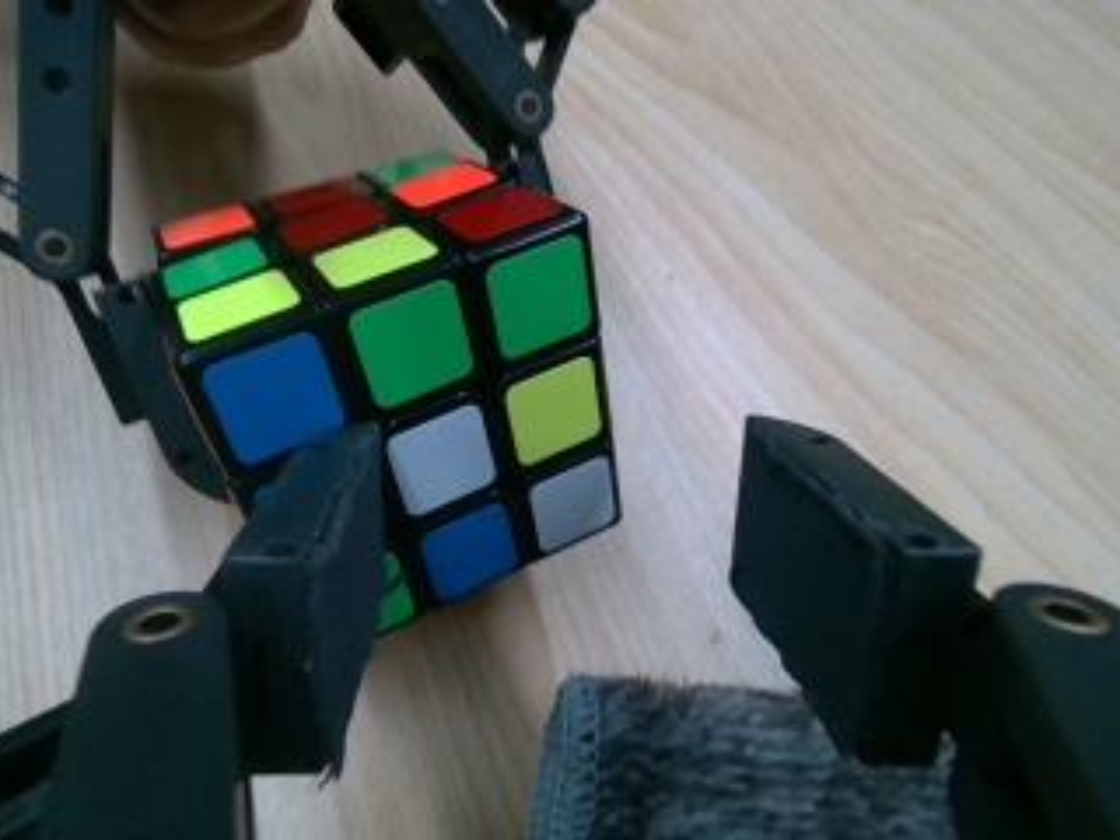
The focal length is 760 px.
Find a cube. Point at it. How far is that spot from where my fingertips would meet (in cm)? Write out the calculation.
Where the fingertips would meet: pixel (555, 464), depth ≈ 11.2 cm
Cube: pixel (376, 295), depth ≈ 9.9 cm
Ahead = object depth − fingertip depth = 9.9 − 11.2 = -1.3 cm
Right of the fingertips ≈ -2.4 cm
Down from the fingertips ≈ -2.3 cm
Total distance = √(ahead² + right² + down²) = √((-1.3)² + (-2.4)² + (-2.3)²) = 3.6 cm
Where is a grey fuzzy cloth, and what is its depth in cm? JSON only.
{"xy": [691, 761], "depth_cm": 10.2}
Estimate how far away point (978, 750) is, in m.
0.07
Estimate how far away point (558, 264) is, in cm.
10.8
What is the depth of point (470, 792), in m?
0.13
